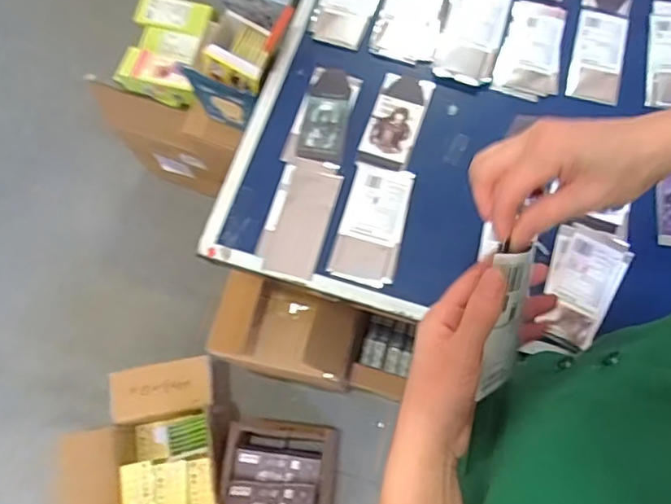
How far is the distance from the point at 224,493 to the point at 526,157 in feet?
3.396

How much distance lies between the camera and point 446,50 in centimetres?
88.0

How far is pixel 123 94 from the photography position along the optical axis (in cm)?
132.9

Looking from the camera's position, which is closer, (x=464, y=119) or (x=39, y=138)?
(x=464, y=119)

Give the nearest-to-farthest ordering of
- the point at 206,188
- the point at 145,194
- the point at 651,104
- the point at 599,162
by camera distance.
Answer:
the point at 599,162 < the point at 651,104 < the point at 206,188 < the point at 145,194

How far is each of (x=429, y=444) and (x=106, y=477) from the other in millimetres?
1127

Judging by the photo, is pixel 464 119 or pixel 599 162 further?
pixel 464 119

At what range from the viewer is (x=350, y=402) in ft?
4.843

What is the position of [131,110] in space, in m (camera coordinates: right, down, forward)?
(-0.460, -0.325, 1.361)

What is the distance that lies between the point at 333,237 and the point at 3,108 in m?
1.602

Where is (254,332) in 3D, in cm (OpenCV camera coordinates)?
(-14.4, 14.4, 109.5)

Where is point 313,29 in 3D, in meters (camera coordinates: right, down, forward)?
(-0.032, -0.350, 0.913)

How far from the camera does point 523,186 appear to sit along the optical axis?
0.368 m

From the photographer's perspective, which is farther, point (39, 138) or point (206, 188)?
point (39, 138)

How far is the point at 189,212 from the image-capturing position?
180.2 cm

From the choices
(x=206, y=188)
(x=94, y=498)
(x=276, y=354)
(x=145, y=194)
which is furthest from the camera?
(x=145, y=194)

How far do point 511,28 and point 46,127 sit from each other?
5.280 feet

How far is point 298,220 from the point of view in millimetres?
823

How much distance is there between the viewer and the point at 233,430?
1.239m

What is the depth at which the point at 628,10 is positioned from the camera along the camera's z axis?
88.8 centimetres

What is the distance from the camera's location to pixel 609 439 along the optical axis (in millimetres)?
264

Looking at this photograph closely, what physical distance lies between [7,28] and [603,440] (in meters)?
2.252

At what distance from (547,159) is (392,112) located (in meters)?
0.522
